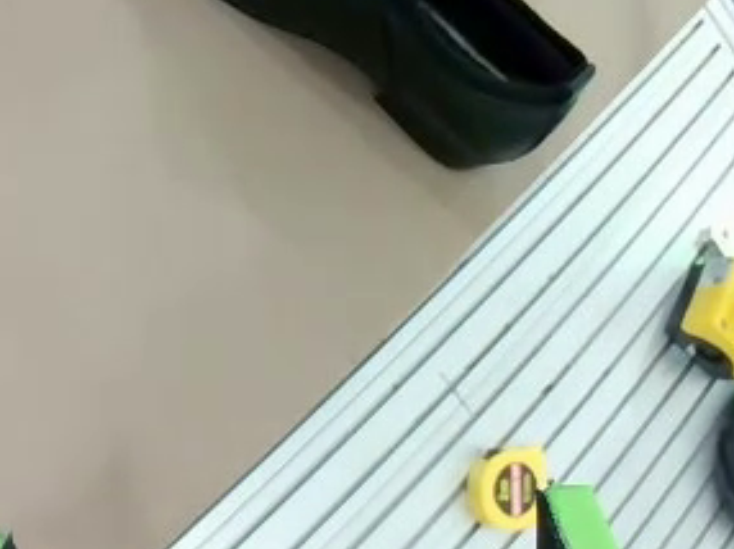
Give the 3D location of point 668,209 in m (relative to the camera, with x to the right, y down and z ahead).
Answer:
(0.270, -0.057, 0.800)

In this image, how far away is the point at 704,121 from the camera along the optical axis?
840 millimetres

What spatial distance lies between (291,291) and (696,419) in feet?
1.551

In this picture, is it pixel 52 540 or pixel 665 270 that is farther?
pixel 665 270

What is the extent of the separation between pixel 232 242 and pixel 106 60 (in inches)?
4.40

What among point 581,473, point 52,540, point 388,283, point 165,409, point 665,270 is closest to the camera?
point 52,540

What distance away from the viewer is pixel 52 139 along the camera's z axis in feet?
1.393

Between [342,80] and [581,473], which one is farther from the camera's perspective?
[581,473]

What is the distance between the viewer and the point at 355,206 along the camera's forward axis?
498mm

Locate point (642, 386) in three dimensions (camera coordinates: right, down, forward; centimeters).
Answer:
(23.4, 9.3, 76.1)

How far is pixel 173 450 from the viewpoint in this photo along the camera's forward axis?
0.431 m

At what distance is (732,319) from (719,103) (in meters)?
0.238

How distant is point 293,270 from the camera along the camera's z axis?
0.475 meters

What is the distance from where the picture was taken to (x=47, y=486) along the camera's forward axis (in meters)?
0.400

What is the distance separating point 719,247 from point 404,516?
1.282ft

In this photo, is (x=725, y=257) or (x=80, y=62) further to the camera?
(x=725, y=257)

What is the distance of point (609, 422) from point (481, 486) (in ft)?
0.489

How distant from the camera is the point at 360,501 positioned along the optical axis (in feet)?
2.054

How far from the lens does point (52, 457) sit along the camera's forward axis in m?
0.403

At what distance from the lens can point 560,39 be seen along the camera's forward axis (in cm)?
45.9

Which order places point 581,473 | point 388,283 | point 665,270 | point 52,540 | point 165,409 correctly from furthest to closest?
point 665,270 > point 581,473 > point 388,283 > point 165,409 > point 52,540

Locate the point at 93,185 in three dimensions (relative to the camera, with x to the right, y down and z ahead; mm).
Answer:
(-131, -43, 431)

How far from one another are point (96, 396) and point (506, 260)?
1.248 ft
